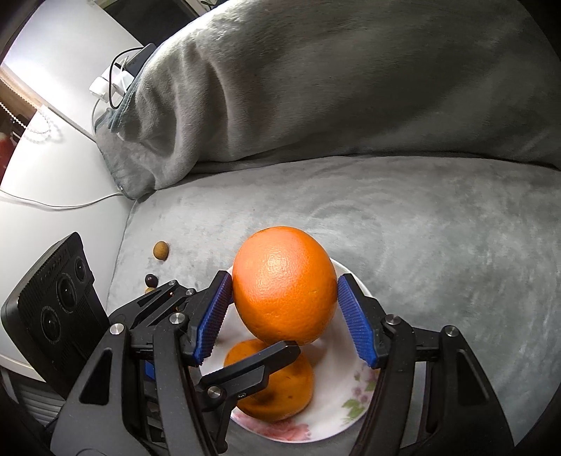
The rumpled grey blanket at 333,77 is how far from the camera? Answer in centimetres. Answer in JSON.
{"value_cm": 13.8}
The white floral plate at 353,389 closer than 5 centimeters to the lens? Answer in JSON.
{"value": false}
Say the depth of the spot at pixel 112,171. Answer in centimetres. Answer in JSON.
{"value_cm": 36.0}
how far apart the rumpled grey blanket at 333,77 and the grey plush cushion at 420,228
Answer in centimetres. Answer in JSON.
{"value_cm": 14.5}
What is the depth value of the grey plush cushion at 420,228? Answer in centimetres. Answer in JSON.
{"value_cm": 16.1}
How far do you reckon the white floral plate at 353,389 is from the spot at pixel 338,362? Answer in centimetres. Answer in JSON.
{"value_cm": 2.8}
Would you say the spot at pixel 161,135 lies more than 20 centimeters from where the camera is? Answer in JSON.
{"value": true}
